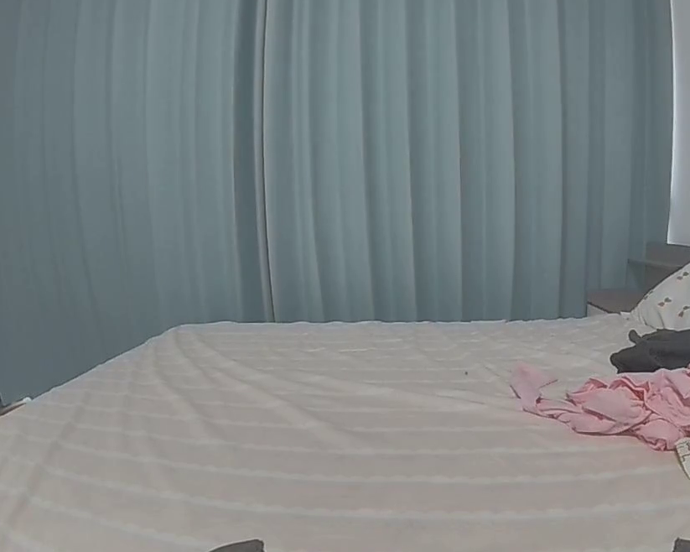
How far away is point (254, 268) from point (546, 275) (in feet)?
3.830

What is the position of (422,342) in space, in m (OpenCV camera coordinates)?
(0.213, 0.184, 1.191)

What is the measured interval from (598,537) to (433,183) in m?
1.434

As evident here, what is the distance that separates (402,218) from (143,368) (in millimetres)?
1026

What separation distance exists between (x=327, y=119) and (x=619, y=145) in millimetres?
1192

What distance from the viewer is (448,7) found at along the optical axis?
1.537m

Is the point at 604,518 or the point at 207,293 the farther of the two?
the point at 207,293

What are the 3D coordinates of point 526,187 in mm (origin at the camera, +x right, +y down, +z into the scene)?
(691, -362, 1599)

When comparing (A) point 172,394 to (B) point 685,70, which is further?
(B) point 685,70

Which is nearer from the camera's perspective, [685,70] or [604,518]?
[604,518]

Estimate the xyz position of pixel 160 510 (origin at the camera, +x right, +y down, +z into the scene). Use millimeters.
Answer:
(-257, 294, 524)

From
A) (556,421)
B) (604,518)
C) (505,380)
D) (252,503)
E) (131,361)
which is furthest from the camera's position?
(131,361)

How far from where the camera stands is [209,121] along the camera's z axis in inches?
67.69

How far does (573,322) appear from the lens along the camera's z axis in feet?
4.145

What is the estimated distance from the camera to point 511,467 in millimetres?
534

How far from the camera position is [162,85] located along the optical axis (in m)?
1.744

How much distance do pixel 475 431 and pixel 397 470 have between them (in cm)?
16.5

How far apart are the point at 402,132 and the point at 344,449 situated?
4.209 feet

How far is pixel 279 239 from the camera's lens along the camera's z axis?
173.6 centimetres

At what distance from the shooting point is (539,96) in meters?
1.540

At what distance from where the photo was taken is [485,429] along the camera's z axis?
65.2 cm

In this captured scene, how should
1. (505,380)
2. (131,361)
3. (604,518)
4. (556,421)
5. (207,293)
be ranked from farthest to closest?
(207,293), (131,361), (505,380), (556,421), (604,518)

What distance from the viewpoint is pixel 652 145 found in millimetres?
1516
